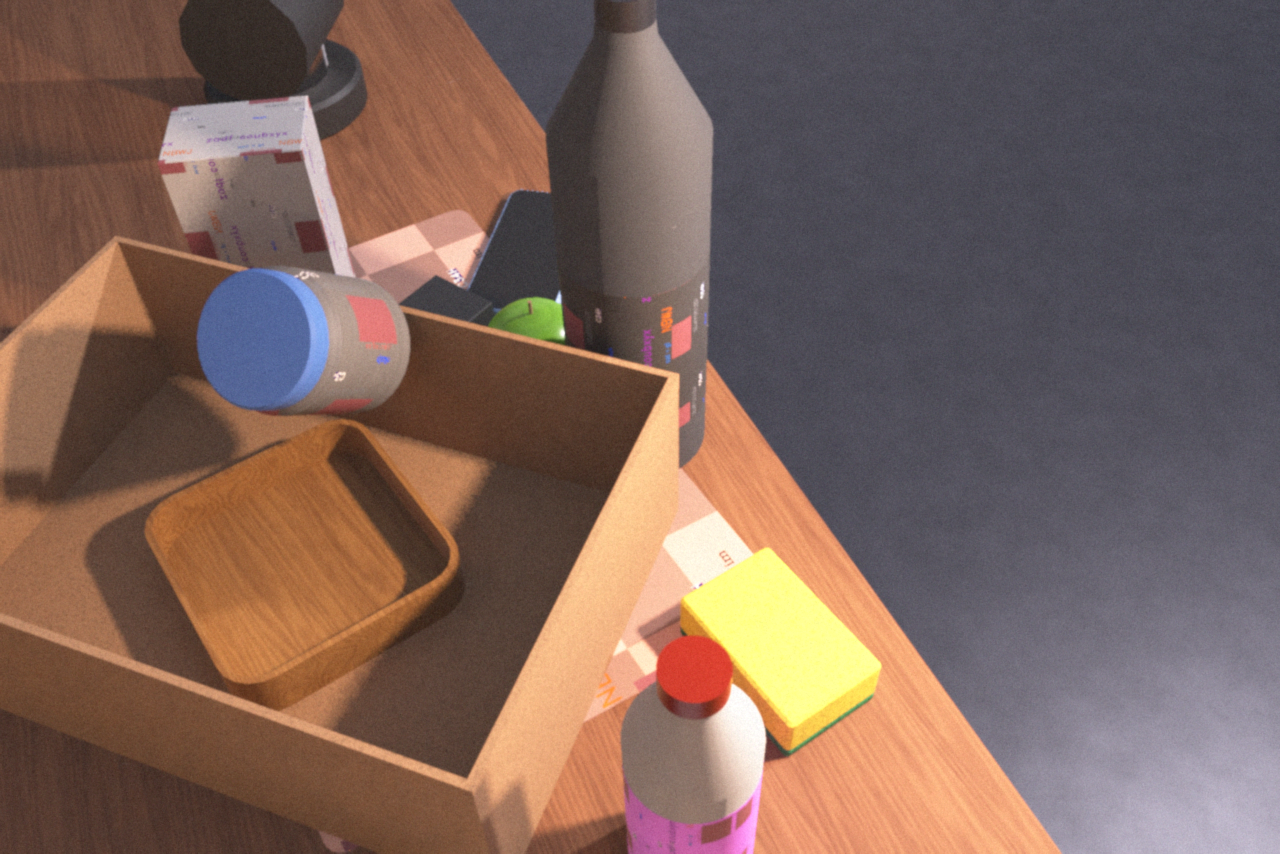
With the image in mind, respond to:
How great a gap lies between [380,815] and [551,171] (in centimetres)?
33.1

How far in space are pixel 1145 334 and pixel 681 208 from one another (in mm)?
1627

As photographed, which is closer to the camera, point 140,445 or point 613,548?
point 613,548

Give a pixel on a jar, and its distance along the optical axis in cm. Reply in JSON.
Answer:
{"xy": [302, 342], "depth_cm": 59.3}

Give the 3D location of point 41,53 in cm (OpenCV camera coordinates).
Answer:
(-58.5, -36.5, 113.7)

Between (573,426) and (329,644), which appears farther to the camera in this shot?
(573,426)

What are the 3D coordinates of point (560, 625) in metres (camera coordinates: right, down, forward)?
(-0.037, 0.093, 0.545)

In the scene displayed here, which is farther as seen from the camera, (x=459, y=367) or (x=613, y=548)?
(x=459, y=367)

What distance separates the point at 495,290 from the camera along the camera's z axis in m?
0.87

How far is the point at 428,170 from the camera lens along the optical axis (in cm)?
98.9

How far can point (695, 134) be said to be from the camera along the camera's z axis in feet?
1.93

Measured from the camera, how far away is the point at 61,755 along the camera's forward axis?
62.9 centimetres

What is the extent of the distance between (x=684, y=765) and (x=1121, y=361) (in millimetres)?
1701

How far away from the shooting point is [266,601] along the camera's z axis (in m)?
0.69

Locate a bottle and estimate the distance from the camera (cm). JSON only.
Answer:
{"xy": [692, 756], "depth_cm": 46.2}

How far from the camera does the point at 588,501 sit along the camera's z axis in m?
0.73

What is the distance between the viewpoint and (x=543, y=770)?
0.58 meters

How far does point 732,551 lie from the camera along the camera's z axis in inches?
27.96

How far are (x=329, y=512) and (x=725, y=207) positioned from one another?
5.398ft
